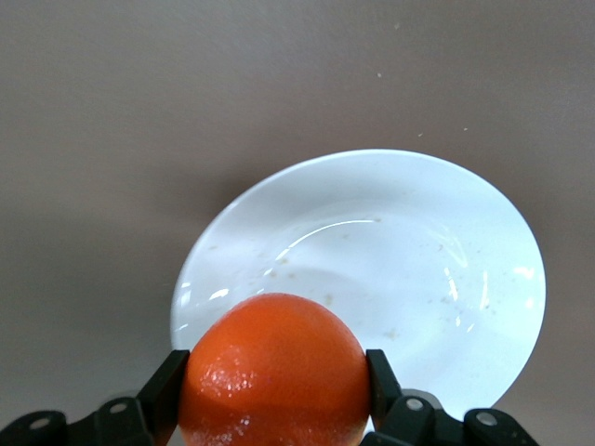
**Question:** How far from the camera would you say the white plate near (399,250) is, in cm? Format: JSON
**Answer:** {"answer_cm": 22.6}

